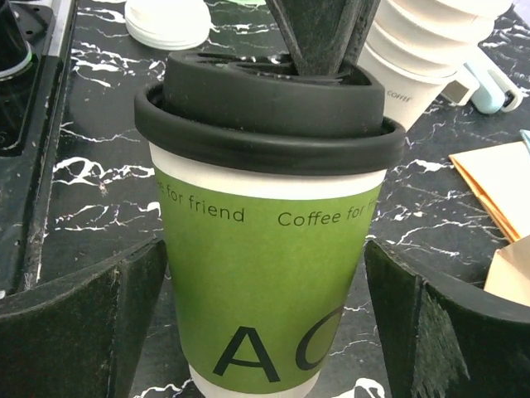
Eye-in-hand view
<question>How far do I shift left or right to line up with the black plastic lid @ (x=241, y=93)?</question>
<answer>0.2 cm to the left</answer>
<question>How far off is the cup @ (x=267, y=194) from the hand's fingertips?</question>
<answer>6.3 cm</answer>
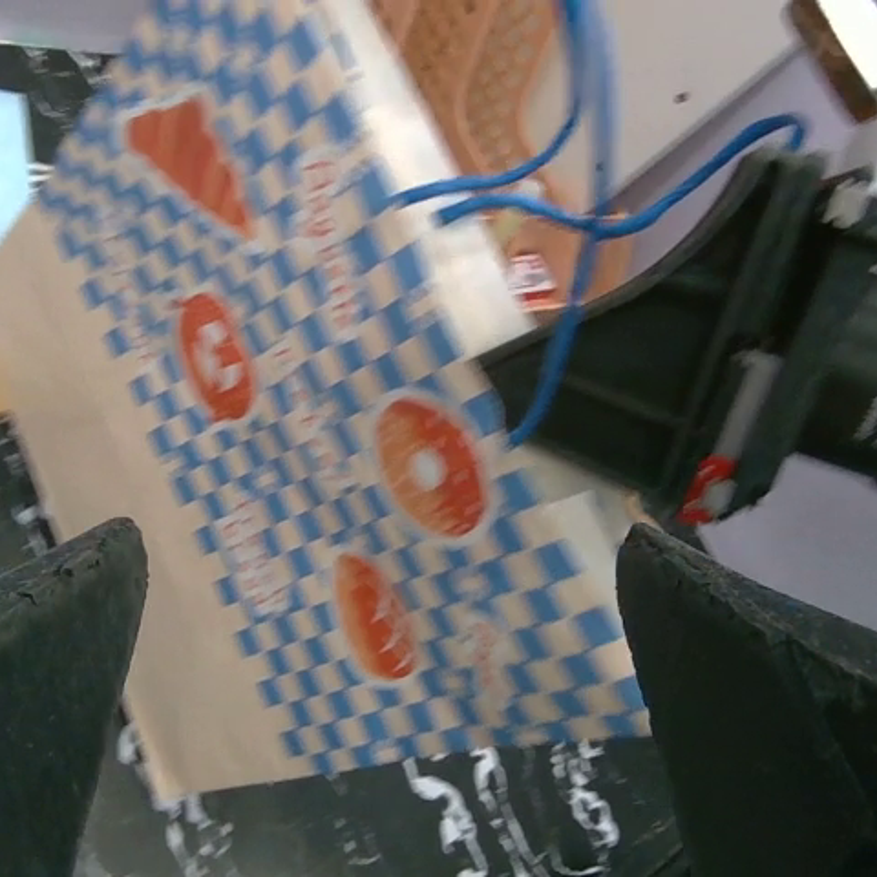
<question>How far do I shift left or right to line up with the blue-and-white checked paper bag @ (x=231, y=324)?</question>
<answer>5.8 cm to the left</answer>
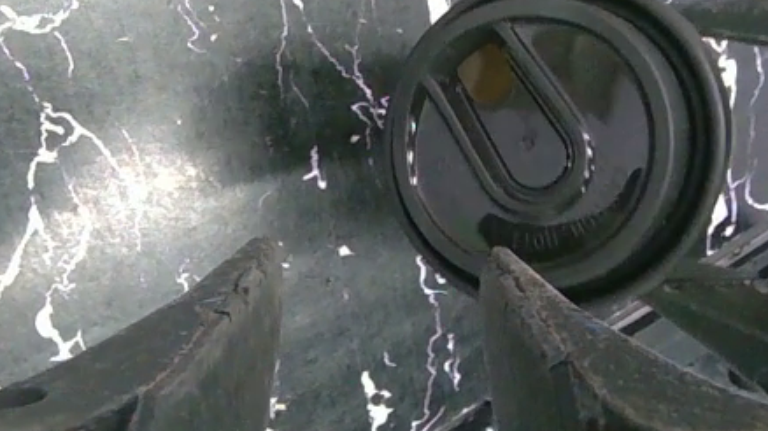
<question>How far do I shift left or right to line up with the black lid @ (x=554, y=111)?</question>
<answer>4.1 cm to the right</answer>
